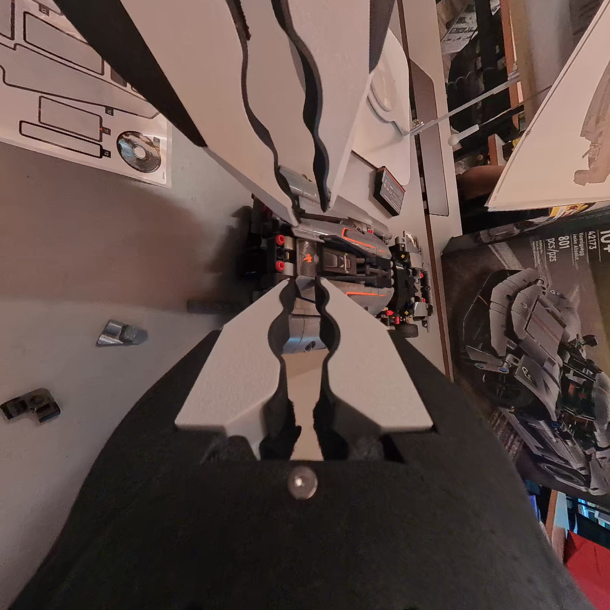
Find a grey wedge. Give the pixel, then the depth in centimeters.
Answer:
[122, 333], 14.8 centimeters

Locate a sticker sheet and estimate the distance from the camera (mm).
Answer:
[82,115], 144 mm

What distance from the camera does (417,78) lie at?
44.1 centimetres

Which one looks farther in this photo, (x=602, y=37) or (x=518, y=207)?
(x=518, y=207)

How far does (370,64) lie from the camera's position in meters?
0.088

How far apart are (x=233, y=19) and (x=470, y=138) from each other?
2.035 metres

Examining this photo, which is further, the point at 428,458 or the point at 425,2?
the point at 425,2

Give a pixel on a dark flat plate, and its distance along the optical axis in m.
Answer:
[211,305], 0.184 m

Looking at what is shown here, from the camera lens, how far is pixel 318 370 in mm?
255

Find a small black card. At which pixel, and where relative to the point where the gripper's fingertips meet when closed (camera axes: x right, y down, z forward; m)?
[389, 191], offset (0.112, -0.135, 0.186)

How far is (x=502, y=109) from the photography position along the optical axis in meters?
1.292

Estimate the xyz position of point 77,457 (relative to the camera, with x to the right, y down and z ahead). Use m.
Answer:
(-0.121, 0.081, 0.136)

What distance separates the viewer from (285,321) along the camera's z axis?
0.107 m

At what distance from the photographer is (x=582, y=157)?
10.24 inches

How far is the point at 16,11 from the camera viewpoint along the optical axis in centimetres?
12.9

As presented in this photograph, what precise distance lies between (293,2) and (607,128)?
1.170 ft

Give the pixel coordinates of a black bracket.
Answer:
(31, 407)

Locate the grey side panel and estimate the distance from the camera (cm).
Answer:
[303, 330], 16.1 cm

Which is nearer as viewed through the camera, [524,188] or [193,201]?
[193,201]

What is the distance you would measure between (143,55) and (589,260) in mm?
487

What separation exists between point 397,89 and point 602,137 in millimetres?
257

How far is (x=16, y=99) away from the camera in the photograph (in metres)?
0.128

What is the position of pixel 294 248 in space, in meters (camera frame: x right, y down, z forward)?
(-0.007, -0.035, 0.159)
